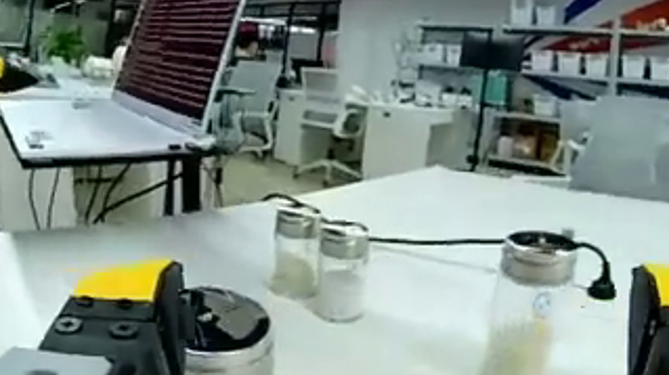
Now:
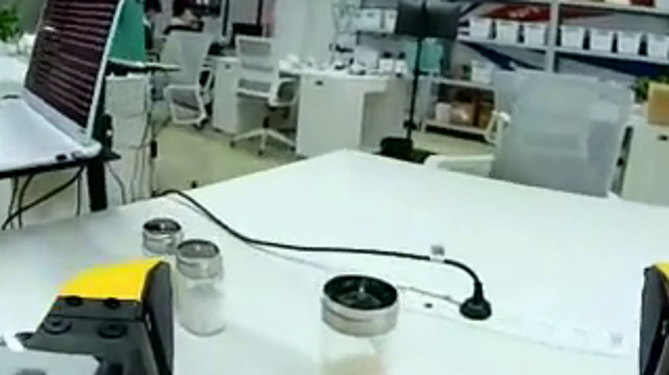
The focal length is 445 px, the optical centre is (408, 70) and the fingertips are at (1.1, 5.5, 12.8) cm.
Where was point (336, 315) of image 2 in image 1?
[521, 262]
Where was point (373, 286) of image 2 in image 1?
[551, 238]
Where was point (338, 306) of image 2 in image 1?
[525, 253]
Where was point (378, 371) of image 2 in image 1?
[545, 338]
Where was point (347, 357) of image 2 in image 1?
[513, 322]
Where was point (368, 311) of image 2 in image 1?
[552, 255]
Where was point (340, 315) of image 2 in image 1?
[526, 261]
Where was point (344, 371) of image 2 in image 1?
[515, 337]
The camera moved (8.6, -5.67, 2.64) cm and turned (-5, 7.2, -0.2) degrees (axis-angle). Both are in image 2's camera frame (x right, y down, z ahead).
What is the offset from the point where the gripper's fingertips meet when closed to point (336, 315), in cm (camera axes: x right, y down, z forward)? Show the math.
In image 1: (521, 262)
Lens distortion: too large to triangulate
Depth by eye ≈ 25.6 cm
Right of the camera ≈ -4.7 cm
Down from the camera ≈ 16.0 cm
From the fingertips = (right, down, depth) − fingertips = (-4.7, 16.0, 25.6) − (1.1, 5.5, 12.8) = (-5.8, 10.5, 12.8) cm
If I closed now, would that point be between the fingertips? no
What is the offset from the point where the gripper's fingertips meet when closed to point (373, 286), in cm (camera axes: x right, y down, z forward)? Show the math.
In image 1: (551, 238)
Lens distortion: too large to triangulate
Depth by eye ≈ 28.6 cm
Right of the camera ≈ -2.5 cm
Down from the camera ≈ 15.3 cm
From the fingertips = (right, down, depth) − fingertips = (-2.5, 15.3, 28.6) − (1.1, 5.5, 12.8) = (-3.6, 9.8, 15.8) cm
If I closed now, would that point be between the fingertips? no
